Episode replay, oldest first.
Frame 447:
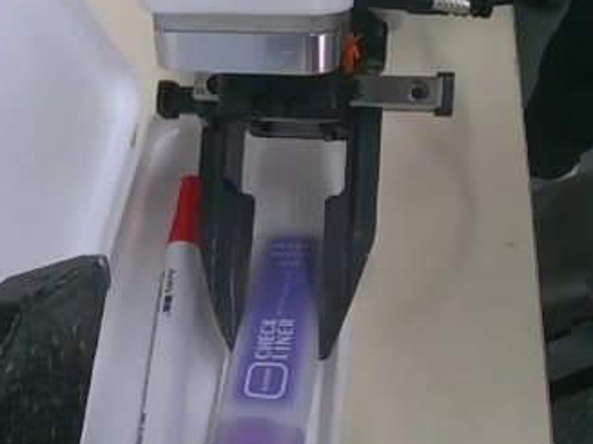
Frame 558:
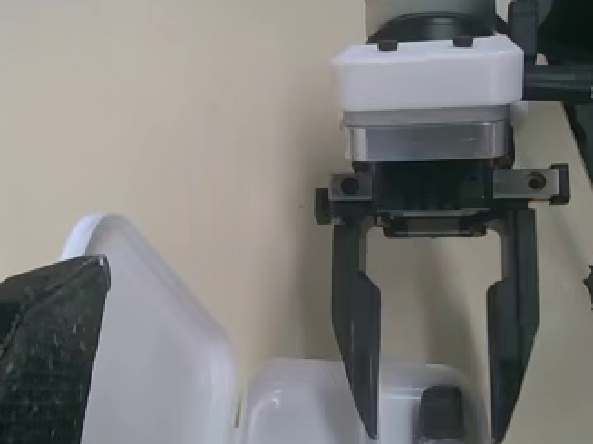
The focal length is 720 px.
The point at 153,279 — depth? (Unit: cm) approx. 22.6 cm
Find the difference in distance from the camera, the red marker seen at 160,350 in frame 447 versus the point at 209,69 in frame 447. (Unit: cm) approx. 8.7 cm
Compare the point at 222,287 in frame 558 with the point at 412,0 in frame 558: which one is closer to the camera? the point at 412,0 in frame 558
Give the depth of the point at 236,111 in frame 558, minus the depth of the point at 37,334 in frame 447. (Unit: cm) 33.1 cm
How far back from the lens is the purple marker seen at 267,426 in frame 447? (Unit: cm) approx. 21.3 cm
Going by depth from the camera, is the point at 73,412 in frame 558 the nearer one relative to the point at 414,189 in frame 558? yes
